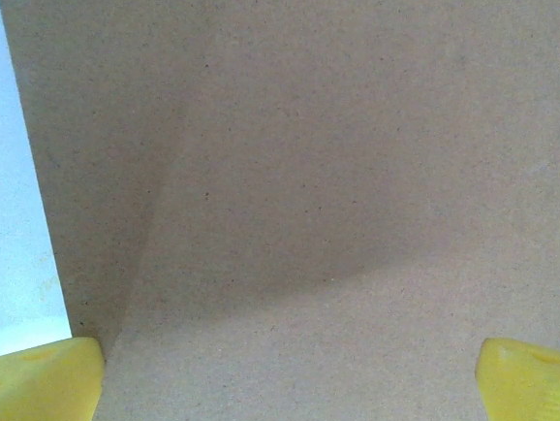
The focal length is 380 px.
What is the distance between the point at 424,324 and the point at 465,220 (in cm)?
3.6

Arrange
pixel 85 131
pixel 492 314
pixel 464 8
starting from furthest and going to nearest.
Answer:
pixel 492 314 > pixel 464 8 > pixel 85 131

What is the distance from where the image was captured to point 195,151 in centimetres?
9.3

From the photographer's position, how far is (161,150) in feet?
0.299

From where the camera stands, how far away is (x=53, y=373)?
7.6 centimetres

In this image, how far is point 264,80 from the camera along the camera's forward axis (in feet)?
0.314

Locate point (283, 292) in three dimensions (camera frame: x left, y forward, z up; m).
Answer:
(-0.001, 0.105, -0.023)

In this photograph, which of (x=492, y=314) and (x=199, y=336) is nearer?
(x=199, y=336)

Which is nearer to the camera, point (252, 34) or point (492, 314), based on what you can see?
point (252, 34)

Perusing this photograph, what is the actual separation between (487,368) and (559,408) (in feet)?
0.074

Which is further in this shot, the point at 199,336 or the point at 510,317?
the point at 510,317

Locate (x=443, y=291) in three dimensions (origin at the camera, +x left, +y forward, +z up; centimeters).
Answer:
(-5.3, 12.3, -2.6)

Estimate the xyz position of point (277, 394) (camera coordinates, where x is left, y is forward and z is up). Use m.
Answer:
(0.001, 0.110, -0.054)

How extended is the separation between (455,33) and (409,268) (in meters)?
0.070

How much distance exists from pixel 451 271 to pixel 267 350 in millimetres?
65

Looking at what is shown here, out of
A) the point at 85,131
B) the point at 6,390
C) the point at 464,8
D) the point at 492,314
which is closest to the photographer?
the point at 6,390

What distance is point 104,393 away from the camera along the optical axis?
97mm

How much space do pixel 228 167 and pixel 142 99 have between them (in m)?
0.025

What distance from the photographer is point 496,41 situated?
0.114 m

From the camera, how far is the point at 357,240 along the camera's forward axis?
11.0 centimetres

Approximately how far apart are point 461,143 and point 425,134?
14 millimetres

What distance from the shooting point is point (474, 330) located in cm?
13.4

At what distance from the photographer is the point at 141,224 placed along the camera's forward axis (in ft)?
0.303
